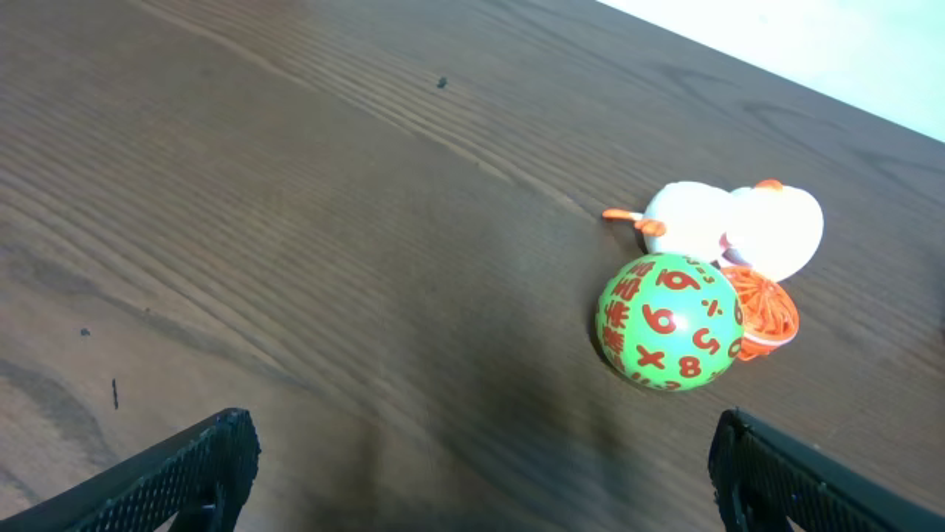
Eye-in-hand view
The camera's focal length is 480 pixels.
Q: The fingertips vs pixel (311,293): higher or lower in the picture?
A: Lower
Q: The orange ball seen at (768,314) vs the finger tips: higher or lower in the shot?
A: Higher
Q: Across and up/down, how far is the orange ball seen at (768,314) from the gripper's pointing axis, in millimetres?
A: Right by 159 mm / down by 65 mm
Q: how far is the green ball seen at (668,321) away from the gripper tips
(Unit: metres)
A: Around 0.136 m
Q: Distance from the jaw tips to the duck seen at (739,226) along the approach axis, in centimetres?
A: Around 18.0 cm
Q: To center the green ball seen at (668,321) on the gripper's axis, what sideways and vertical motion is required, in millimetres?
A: Right by 82 mm / down by 38 mm
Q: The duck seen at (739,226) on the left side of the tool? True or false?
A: False
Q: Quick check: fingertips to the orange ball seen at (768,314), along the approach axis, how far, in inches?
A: Around 5.9 in
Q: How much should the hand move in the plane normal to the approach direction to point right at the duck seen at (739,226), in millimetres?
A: Right by 148 mm / down by 26 mm
